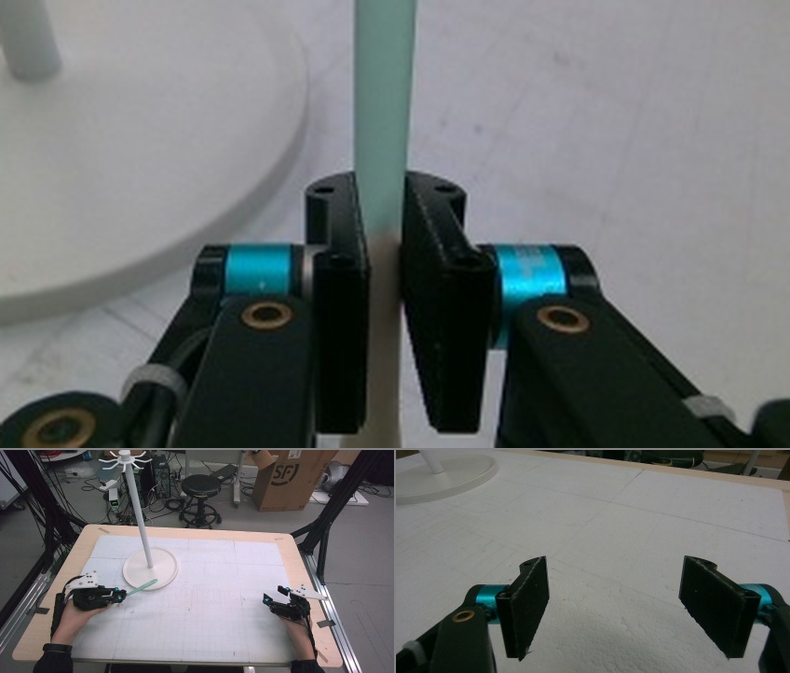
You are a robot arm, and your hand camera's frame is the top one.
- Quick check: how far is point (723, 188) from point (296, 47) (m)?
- roughly 0.179 m
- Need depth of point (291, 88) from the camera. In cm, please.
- About 22.4 cm from the camera.
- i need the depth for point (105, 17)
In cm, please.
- Roughly 23.4 cm from the viewpoint.
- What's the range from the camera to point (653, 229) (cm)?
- 22.4 cm or so.
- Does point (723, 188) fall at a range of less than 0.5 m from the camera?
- Yes.
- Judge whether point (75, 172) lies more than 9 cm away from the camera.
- Yes.
